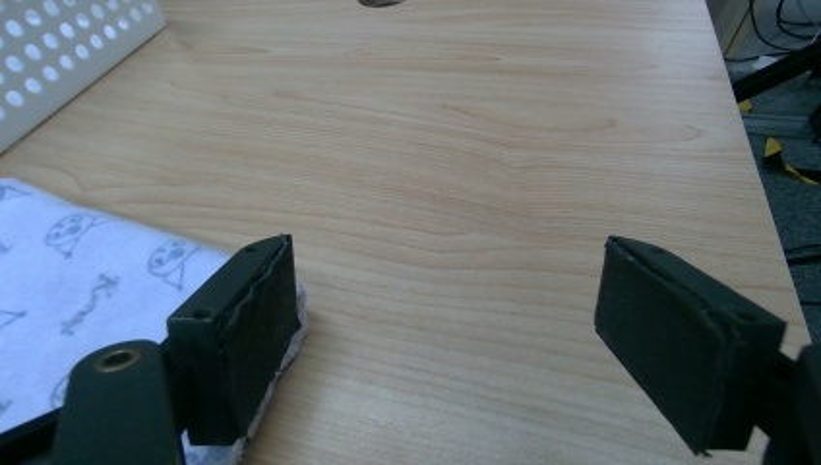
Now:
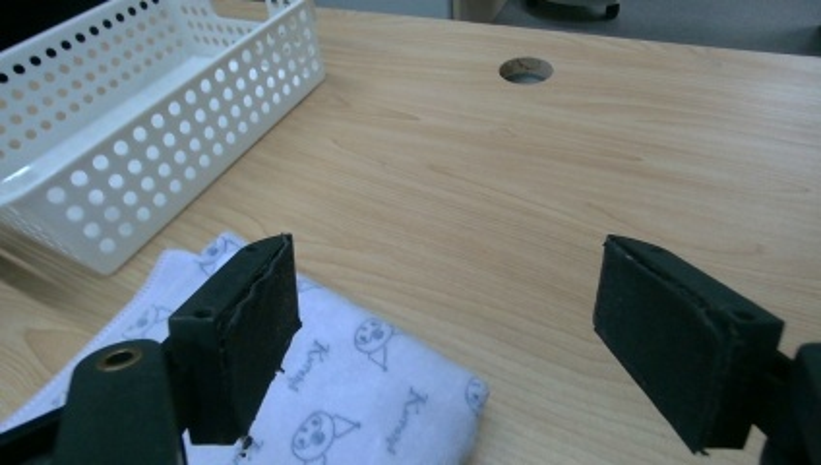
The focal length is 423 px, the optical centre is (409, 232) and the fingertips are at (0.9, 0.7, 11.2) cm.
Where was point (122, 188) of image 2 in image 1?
out of view
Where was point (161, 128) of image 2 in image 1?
out of view
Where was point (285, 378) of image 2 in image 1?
[58, 323]
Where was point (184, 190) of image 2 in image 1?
out of view
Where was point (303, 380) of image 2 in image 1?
[81, 322]
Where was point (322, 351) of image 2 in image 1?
[109, 285]
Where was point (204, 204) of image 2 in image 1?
[6, 165]
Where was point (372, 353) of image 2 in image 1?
[168, 275]
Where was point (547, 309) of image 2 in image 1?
[394, 210]
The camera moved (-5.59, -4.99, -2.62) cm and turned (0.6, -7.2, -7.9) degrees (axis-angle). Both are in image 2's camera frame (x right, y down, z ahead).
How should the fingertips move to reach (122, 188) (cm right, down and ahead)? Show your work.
Match in image 1: out of view, so can't triangulate
Depth ≈ 26.9 cm
Right of the camera ≈ -18.5 cm
Down from the camera ≈ -2.8 cm
Offset = (right, down, depth) - fingertips = (-18.5, -2.8, 26.9) - (0.9, 0.7, 11.2) = (-19.4, -3.5, 15.7) cm
Between the fingers? no
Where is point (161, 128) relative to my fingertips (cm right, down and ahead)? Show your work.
Match in image 1: out of view, so can't triangulate
Depth ≈ 28.0 cm
Right of the camera ≈ -16.6 cm
Down from the camera ≈ -6.9 cm
Offset = (right, down, depth) - fingertips = (-16.6, -6.9, 28.0) - (0.9, 0.7, 11.2) = (-17.5, -7.6, 16.8) cm
Between the fingers? no
